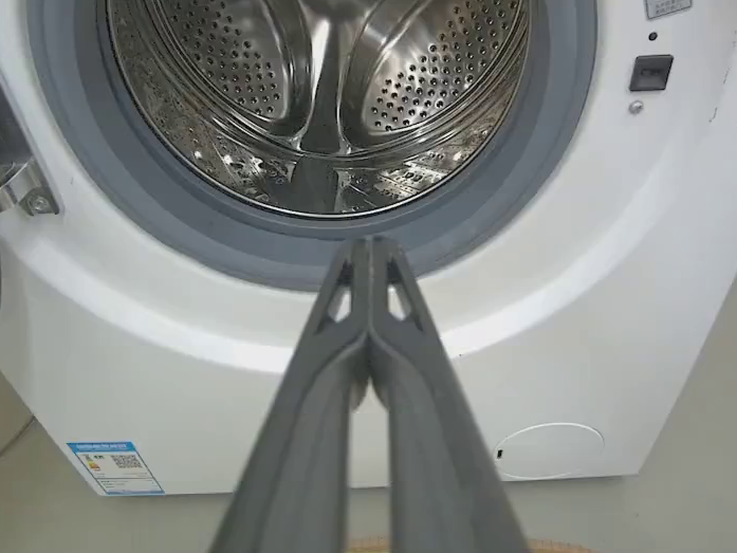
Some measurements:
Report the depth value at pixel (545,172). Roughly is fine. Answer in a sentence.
It's 347 mm away.
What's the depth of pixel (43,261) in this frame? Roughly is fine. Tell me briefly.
Roughly 389 mm from the viewpoint.
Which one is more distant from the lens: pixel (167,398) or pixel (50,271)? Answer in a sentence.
I'd go with pixel (167,398).
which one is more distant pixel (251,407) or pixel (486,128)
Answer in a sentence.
I think pixel (251,407).
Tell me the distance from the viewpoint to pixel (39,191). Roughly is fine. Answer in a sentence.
Pixel (39,191) sits about 357 mm away.
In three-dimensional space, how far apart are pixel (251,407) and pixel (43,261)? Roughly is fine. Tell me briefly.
Approximately 216 mm.
